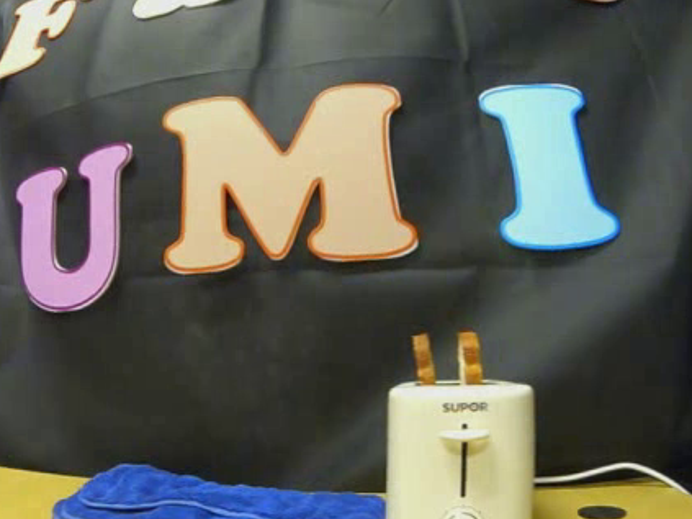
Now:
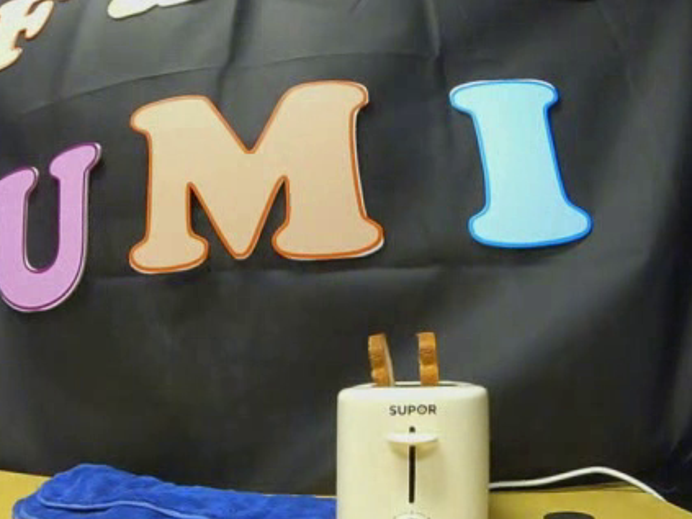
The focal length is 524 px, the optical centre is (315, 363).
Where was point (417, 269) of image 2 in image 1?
[452, 270]
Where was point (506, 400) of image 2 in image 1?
[543, 398]
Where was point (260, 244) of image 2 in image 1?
[296, 245]
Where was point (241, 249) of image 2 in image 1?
[277, 250]
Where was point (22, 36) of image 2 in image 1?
[44, 36]
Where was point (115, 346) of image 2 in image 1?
[148, 346]
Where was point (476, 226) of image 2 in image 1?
[508, 229]
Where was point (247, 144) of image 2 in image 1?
[282, 146]
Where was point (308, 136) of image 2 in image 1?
[342, 139]
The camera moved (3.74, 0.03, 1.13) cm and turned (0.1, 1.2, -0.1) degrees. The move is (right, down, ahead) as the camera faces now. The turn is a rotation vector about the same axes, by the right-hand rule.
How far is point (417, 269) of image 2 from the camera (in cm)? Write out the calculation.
In image 1: (452, 270)
Lens distortion: too large to triangulate
Estimated depth ≈ 72.5 cm
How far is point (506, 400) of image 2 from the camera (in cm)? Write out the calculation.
In image 1: (543, 398)
Lens distortion: too large to triangulate
Estimated depth ≈ 66.9 cm
